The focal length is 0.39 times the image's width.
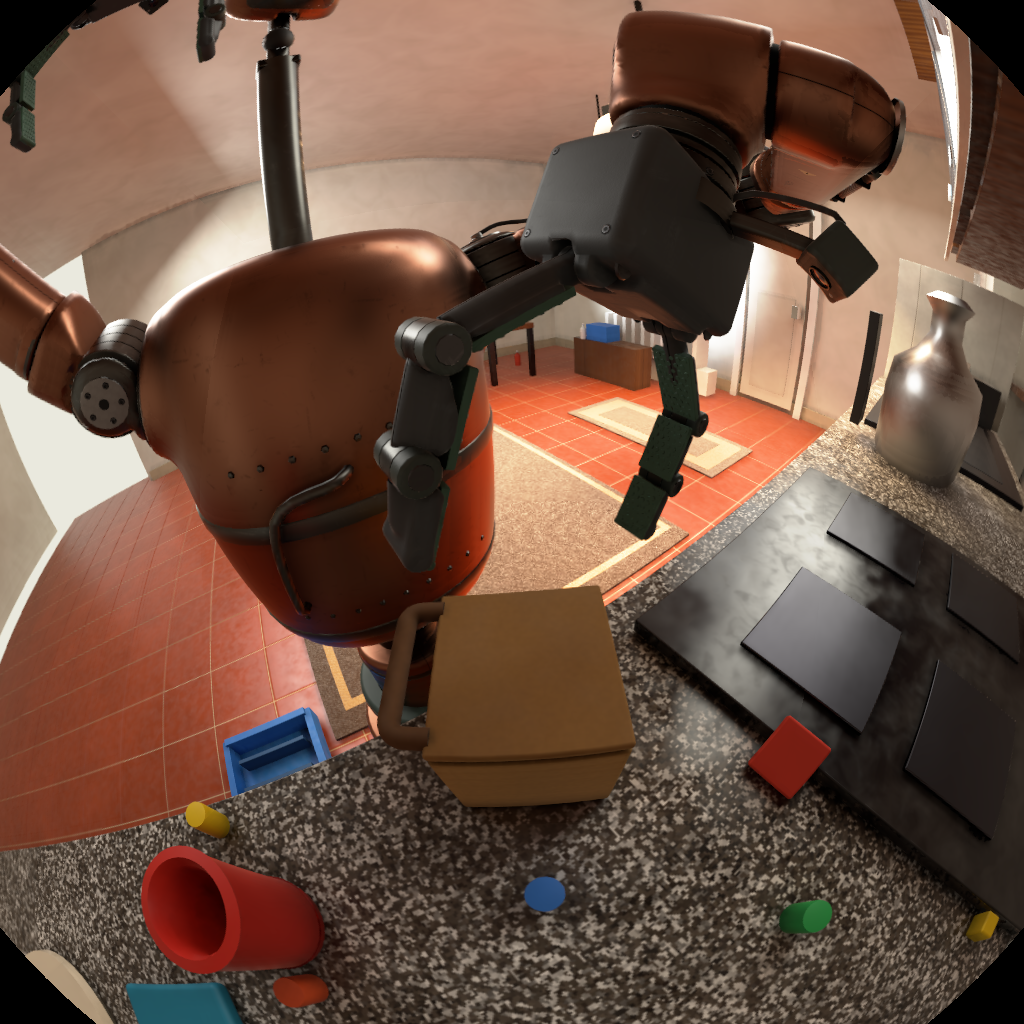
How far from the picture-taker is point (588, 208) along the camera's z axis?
0.106 m

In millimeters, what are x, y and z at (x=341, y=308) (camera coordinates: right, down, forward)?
(-133, -158, 262)

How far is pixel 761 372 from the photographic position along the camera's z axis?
131.17 inches

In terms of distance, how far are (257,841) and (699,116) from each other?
59.7 cm

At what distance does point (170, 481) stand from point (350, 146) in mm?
4184

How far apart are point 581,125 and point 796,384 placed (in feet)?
11.766

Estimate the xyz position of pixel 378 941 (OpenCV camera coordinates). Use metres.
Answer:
(-0.109, 0.350, 0.172)

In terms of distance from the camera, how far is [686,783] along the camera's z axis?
0.914 feet

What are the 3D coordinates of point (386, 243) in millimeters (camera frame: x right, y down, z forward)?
(-107, -228, 273)

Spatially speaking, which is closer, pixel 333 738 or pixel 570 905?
pixel 570 905

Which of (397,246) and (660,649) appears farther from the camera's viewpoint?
(660,649)

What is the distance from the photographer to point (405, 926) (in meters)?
0.187

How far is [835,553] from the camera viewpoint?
458 mm

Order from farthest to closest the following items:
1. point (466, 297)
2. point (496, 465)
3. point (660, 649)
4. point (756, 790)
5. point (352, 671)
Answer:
1. point (496, 465)
2. point (352, 671)
3. point (660, 649)
4. point (466, 297)
5. point (756, 790)

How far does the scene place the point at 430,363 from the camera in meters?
0.104

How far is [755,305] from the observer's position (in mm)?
3054

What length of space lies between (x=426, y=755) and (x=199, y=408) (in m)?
0.316

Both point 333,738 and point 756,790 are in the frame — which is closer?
point 756,790

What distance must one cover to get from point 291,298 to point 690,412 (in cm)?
29.0

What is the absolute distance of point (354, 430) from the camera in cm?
30.9

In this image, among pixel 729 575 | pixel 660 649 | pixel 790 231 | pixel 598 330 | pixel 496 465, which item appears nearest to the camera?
pixel 790 231

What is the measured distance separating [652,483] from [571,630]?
122 millimetres

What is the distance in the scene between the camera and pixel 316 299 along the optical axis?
249mm
